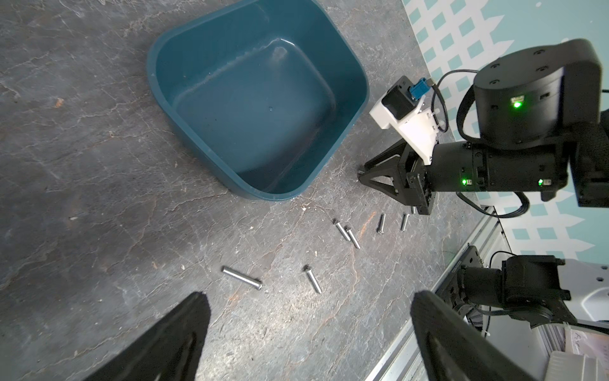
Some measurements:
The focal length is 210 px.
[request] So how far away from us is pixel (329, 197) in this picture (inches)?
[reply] approximately 11.6 in
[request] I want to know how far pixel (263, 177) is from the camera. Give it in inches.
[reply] approximately 9.7 in
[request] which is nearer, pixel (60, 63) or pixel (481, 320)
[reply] pixel (60, 63)
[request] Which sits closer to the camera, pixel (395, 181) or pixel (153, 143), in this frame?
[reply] pixel (153, 143)
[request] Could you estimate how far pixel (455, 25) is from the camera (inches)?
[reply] approximately 22.5 in
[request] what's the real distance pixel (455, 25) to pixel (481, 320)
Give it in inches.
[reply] approximately 26.7 in
